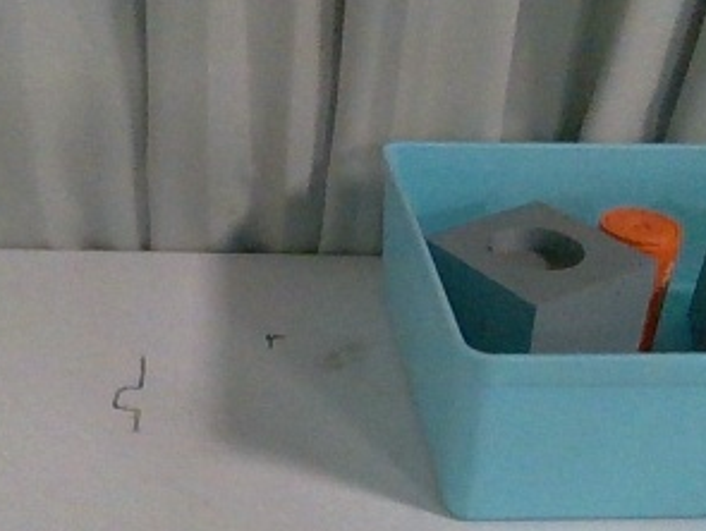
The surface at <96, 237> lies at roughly 66 cm from the camera.
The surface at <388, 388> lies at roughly 56 cm from the camera.
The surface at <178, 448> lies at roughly 50 cm from the camera.
